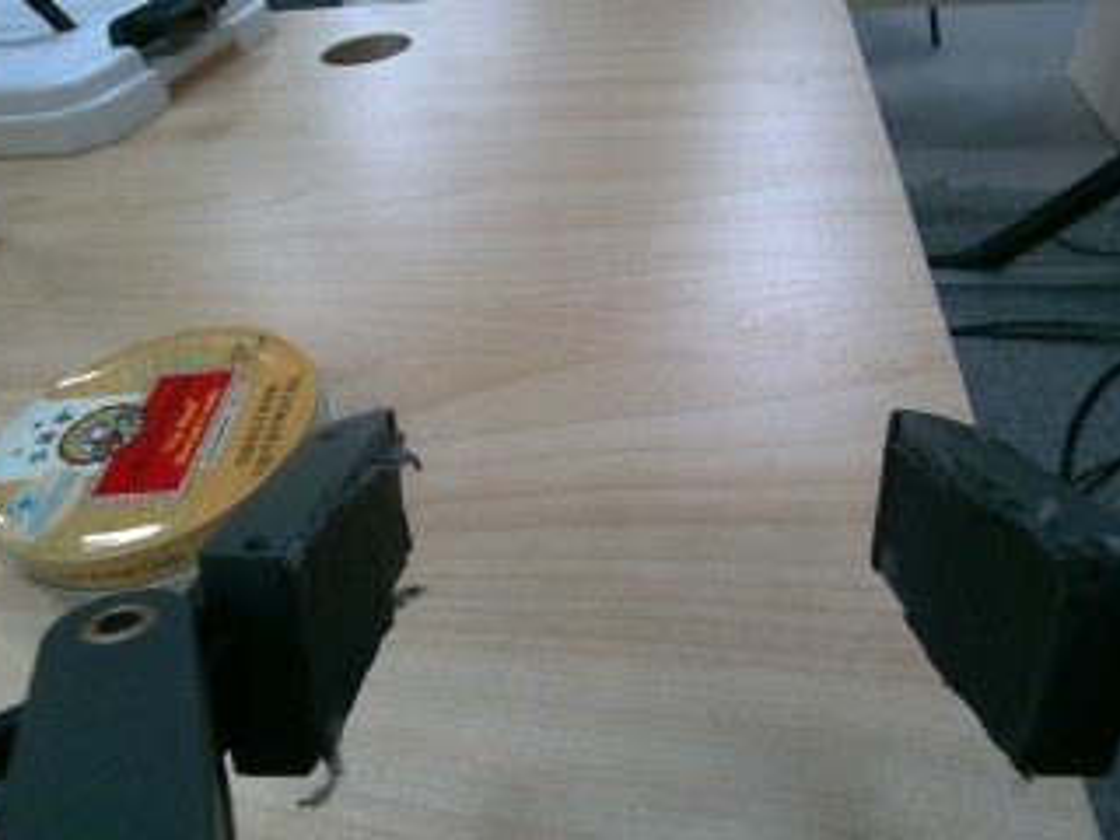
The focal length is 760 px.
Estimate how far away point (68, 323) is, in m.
0.238
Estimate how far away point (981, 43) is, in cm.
199.7
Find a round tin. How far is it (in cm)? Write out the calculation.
Pixel: (148, 460)
Edges: (22, 575), (265, 333)
Size in the image = sqrt((265 - 22)^2 + (575 - 333)^2) = 343 px
Actual size: about 6.9 cm
Depth = focal length * actual size / size in the image = 760 * 6.9 / 343 = 15.3 cm
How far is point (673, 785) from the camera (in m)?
0.119
